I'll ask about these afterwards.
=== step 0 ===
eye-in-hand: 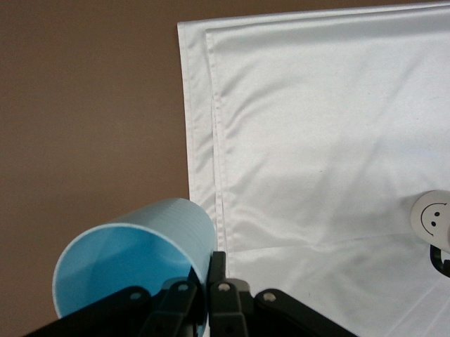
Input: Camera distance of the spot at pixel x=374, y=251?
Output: 0.452 metres
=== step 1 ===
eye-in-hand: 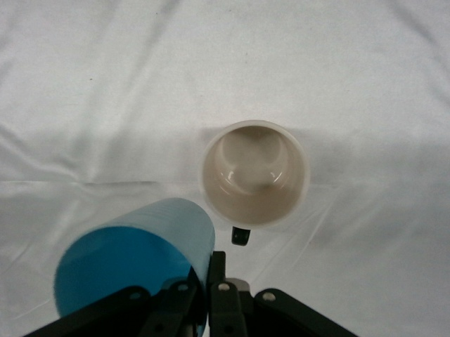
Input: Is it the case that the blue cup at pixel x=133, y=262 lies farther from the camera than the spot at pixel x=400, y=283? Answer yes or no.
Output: No
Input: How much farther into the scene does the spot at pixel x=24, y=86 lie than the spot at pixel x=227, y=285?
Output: 0.194 metres
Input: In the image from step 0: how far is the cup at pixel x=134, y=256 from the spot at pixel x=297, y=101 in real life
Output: 0.338 metres
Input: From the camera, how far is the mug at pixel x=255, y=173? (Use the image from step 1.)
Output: 0.316 metres
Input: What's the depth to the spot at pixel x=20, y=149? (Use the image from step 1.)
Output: 0.329 metres
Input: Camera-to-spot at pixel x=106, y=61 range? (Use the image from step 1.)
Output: 0.301 metres
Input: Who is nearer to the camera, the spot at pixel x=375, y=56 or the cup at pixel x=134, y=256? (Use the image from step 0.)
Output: The cup at pixel x=134, y=256
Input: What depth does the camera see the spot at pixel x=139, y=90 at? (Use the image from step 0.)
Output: 0.433 metres
